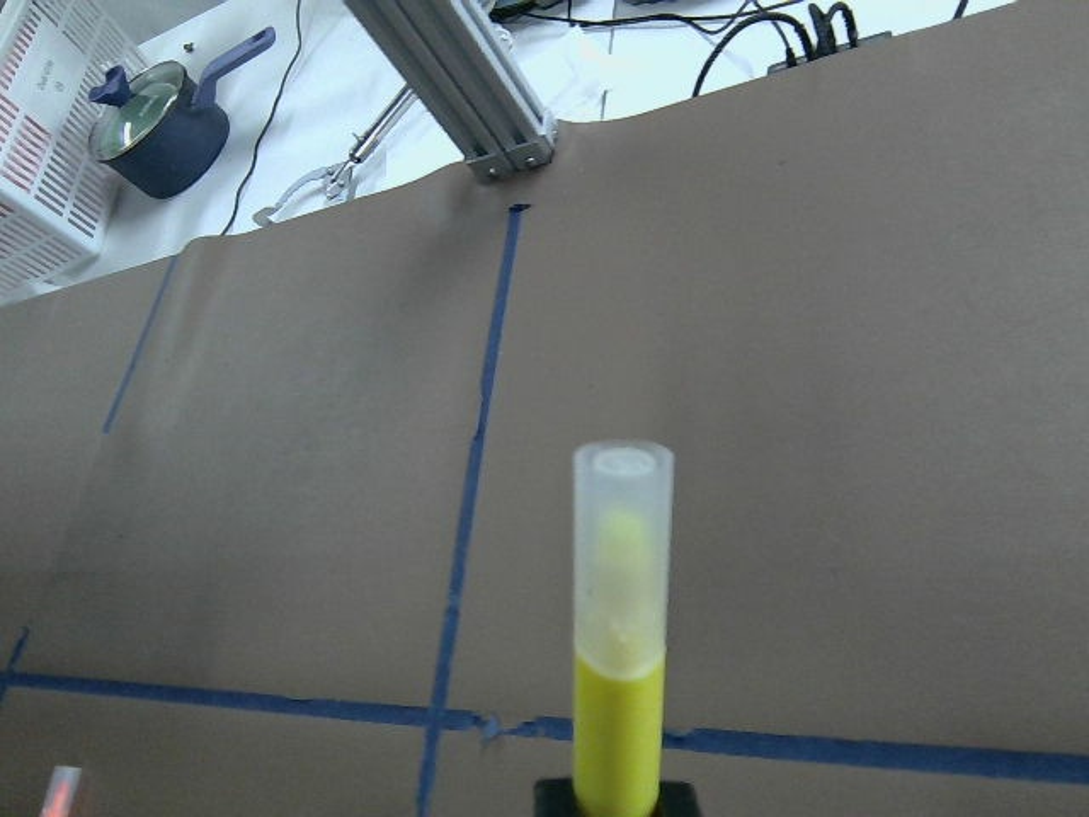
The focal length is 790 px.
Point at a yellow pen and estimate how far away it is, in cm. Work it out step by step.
Location: (621, 477)
Edges: (574, 628), (664, 628)
Size in the image = 664 - 574 = 90 px
True size ≈ 1.5 cm
Distance = focal length × true size / size in the image = 790 × 1.5 / 90 = 13.2 cm
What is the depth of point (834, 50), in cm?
53.3
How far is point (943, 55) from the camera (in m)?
0.448
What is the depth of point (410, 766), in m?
0.405
